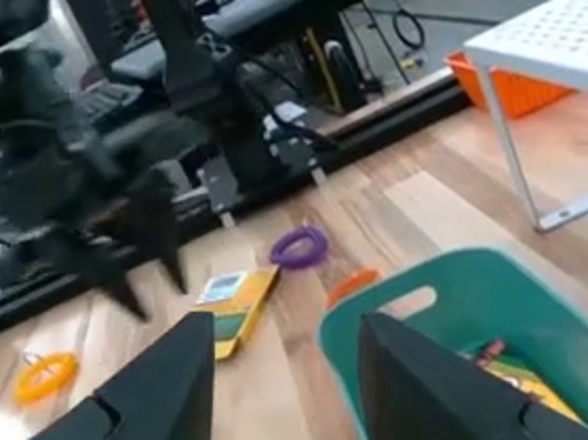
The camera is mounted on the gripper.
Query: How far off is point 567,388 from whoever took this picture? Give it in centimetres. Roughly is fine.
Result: 32 centimetres.
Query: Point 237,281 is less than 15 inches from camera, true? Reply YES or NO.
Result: NO.
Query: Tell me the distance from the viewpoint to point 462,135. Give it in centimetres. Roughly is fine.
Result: 69 centimetres.
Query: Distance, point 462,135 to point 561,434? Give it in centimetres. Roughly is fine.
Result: 64 centimetres.
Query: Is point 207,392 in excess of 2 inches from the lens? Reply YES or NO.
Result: YES.
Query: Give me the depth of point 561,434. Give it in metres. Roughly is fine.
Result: 0.07 metres.
